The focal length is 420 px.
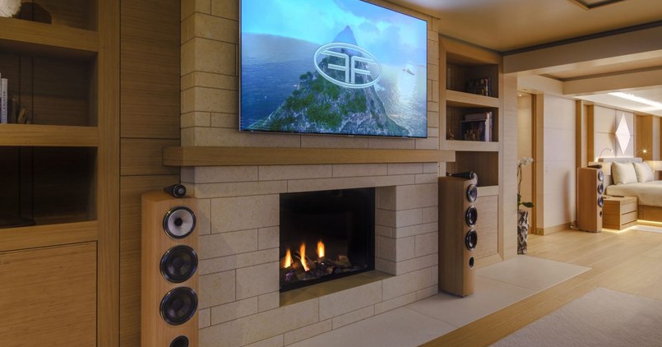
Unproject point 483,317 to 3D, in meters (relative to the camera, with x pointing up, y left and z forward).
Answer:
(-1.09, -1.16, 3.27)

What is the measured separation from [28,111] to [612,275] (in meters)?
5.21

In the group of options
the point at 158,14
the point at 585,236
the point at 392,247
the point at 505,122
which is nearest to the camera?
the point at 158,14

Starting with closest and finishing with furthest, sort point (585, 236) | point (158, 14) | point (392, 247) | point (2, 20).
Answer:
point (2, 20)
point (158, 14)
point (392, 247)
point (585, 236)

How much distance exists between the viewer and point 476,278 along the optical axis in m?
4.23

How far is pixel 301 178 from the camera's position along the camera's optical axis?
2.84 m

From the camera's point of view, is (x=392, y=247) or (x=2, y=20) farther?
(x=392, y=247)

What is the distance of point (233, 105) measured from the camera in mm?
2525

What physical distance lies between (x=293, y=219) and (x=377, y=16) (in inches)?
66.4

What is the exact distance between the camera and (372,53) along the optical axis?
3.19 m

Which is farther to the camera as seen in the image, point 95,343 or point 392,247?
point 392,247

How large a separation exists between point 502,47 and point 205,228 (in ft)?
12.8

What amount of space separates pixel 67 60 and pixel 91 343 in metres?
1.60

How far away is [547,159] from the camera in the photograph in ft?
21.2

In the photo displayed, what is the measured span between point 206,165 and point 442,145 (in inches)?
103

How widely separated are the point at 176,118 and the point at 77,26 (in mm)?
773

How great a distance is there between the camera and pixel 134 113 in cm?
239

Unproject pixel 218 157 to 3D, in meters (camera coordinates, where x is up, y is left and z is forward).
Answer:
(0.09, 0.64, 2.37)

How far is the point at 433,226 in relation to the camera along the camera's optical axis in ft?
12.4

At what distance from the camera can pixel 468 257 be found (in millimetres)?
3690

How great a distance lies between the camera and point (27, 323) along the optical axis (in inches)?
83.6

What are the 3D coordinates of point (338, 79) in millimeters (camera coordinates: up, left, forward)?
(673, -52, 2983)

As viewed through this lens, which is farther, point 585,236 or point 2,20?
point 585,236
